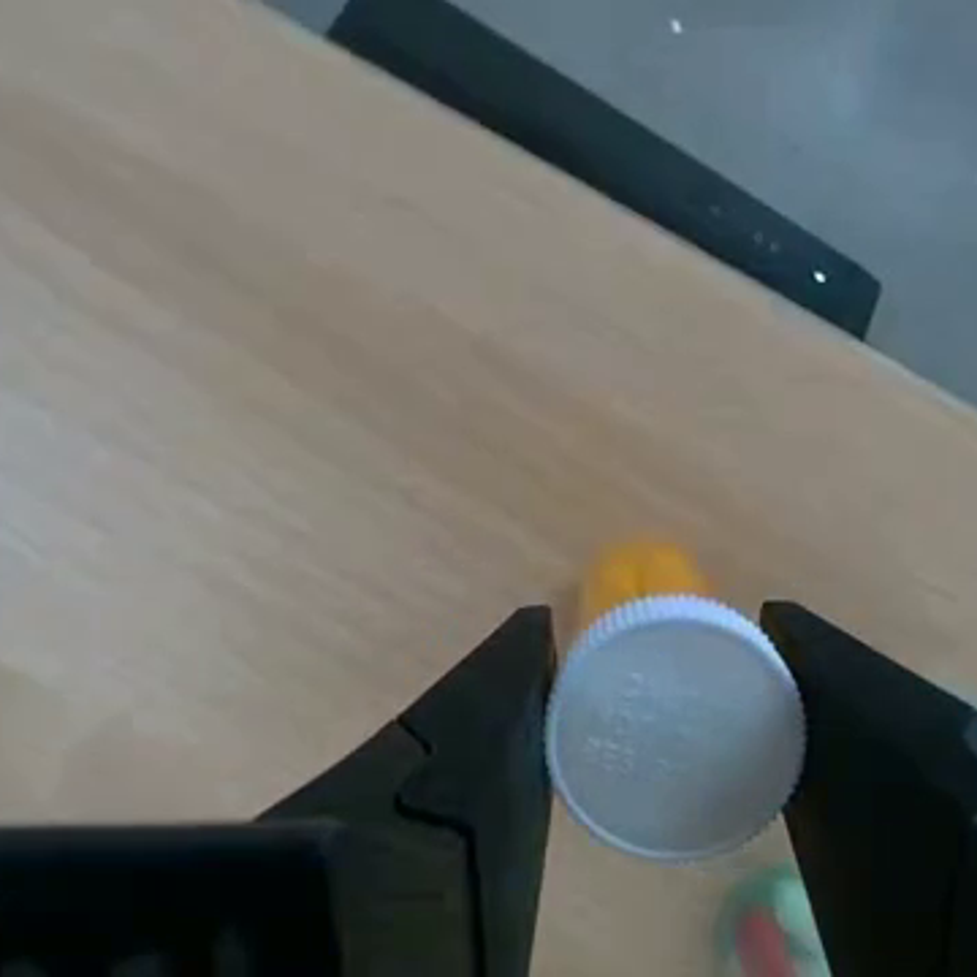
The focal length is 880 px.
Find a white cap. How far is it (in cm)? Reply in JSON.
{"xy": [671, 728], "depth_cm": 8.4}
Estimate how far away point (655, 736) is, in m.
0.08
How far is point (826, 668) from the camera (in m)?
0.09
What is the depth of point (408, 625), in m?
0.15
